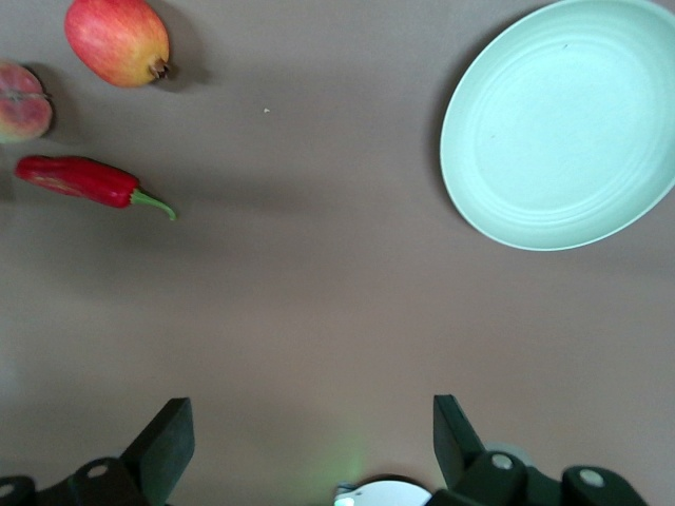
Q: Which of the chili and the apple sits nearer to my fingertips?
A: Closer one's the apple.
Q: So is the green plate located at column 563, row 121 left of the fingers, or right of them?
A: Right, as far as I can tell.
Q: Looking at the wrist feed, should the fingers be moved up or down to point at the green plate?
A: Looks like up.
